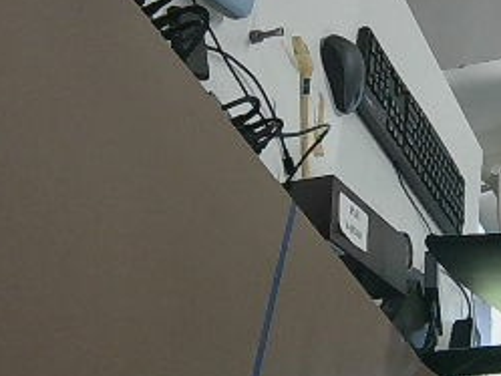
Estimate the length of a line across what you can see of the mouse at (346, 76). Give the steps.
Real size: about 9.8 cm
Edge pixels: (334, 35), (355, 104)
Apparent size = sqrt((355 - 334)^2 + (104 - 35)^2) = 72 px
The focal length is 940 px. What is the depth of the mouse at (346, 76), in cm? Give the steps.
Distance = focal length * real size / apparent size = 940 * 9.8 / 72 = 127.9 cm
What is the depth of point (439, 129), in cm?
164.6
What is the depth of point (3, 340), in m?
0.544
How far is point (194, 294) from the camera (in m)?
0.726
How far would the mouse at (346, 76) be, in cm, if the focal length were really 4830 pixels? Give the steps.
Distance = focal length * real size / apparent size = 4830 * 9.8 / 72 = 657.4 cm
